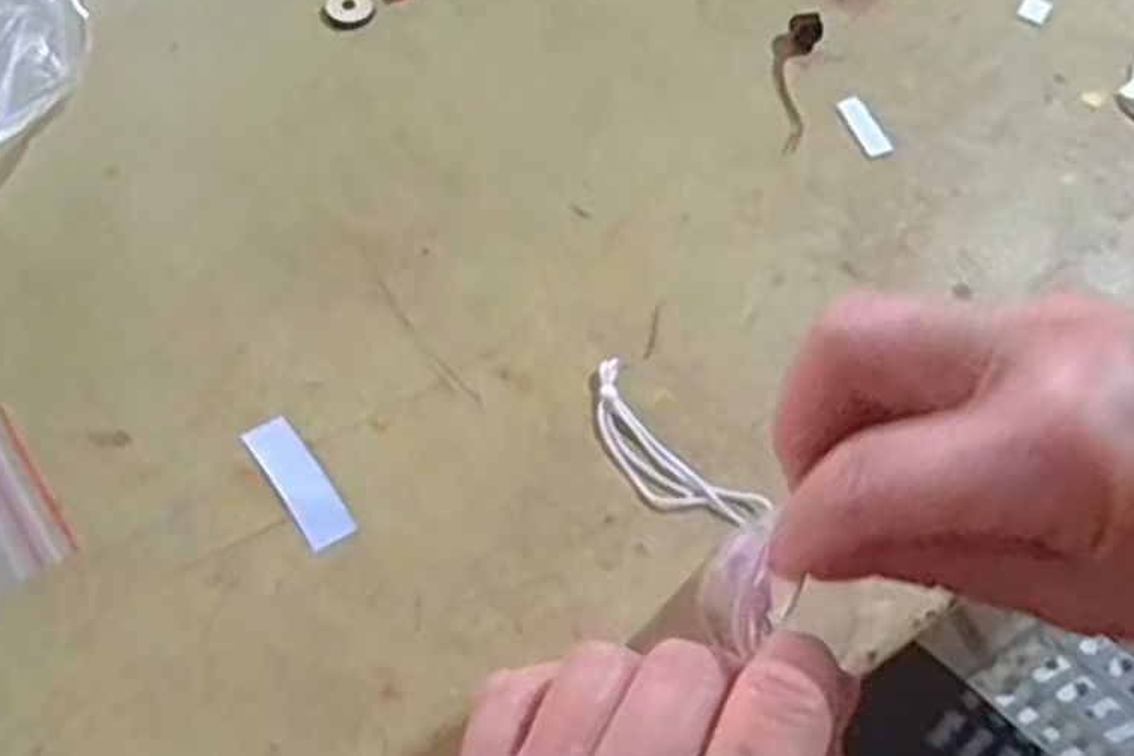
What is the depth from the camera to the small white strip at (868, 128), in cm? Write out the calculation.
Edges: (844, 98), (884, 158)
Physical span across the line of sight ≈ 2.8 cm
Apparent span = √((884 - 844)² + (158 - 98)²) = 72 px
Focal length ≈ 1150 px
Depth = focal length · physical span / apparent span = 1150 · 2.8 / 72 = 44.7 cm
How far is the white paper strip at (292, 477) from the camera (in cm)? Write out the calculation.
Edges: (261, 424), (338, 544)
Physical span across the line of sight ≈ 4.5 cm
Apparent span = √((338 - 261)² + (544 - 424)²) = 143 px
Depth = focal length · physical span / apparent span = 1150 · 4.5 / 143 = 36.2 cm
